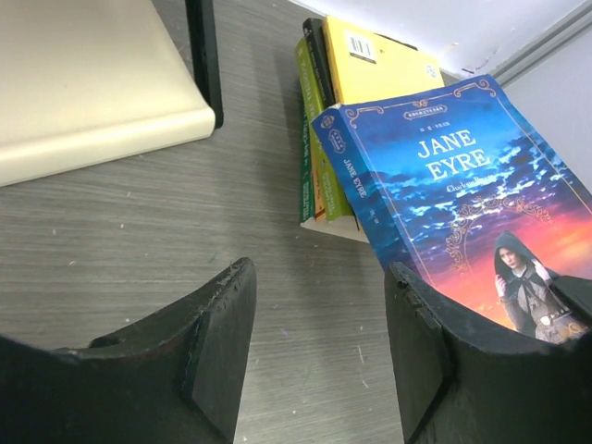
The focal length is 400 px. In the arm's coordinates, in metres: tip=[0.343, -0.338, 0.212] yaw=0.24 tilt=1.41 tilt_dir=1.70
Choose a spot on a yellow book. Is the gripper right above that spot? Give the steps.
Yellow book: pixel (381, 69)
Where the gripper would land: (170, 355)
Offset right in the picture ≈ 0.119 m
Offset up in the picture ≈ 0.261 m
Picture right, in the arm's axes = (cos(yaw), sin(yaw)) = (cos(0.24), sin(0.24)) = (0.971, 0.238)
Picture up, in the arm's axes = (-sin(yaw), cos(yaw)) = (-0.238, 0.971)
Move = offset right * picture right + offset up * picture up = 0.119 * (0.971, 0.238) + 0.261 * (-0.238, 0.971) = (0.053, 0.282) m
Goal = tip + move = (0.343, -0.338) + (0.053, 0.282) = (0.396, -0.056) m
Length of the move = sqrt(0.053^2 + 0.282^2) = 0.287 m
Lined up (within 0.02 m)? 0.287 >= 0.02, so no
